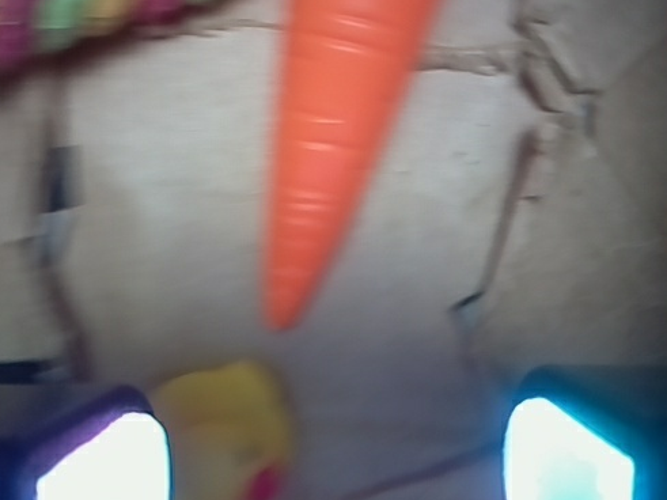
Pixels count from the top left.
The distance between the lens and the toy carrot near (345, 99) is 8.0 centimeters.
Between the yellow duck near (223, 438) and the point at (306, 462), the nearer to the camera turns out to be the yellow duck near (223, 438).
Relative to the camera, the point at (541, 84) sits at a depth of 10.0 centimeters.
The distance from the camera to the point at (436, 154) is 10.2 centimeters.
The camera is separated from the point at (616, 34) by 9.9 centimeters.
